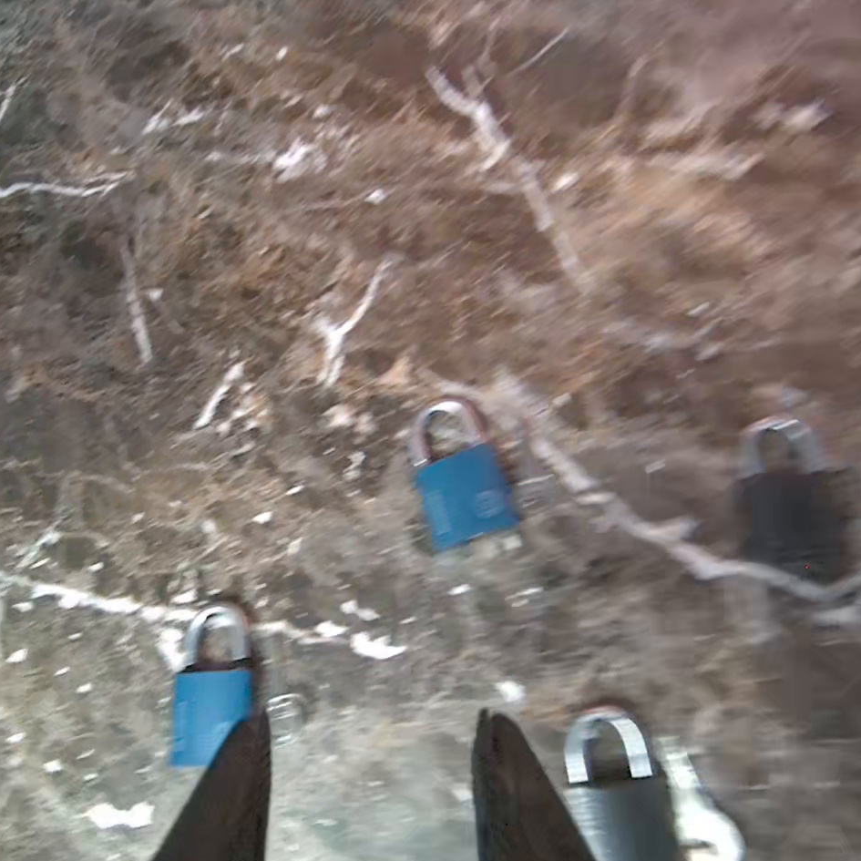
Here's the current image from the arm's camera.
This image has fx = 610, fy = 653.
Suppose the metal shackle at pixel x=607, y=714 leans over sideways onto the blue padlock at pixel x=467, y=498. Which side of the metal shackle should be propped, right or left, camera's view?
left
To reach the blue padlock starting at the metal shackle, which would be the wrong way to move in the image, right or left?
right
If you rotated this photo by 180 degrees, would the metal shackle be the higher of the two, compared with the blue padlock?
yes
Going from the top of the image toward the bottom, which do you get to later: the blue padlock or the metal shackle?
the metal shackle
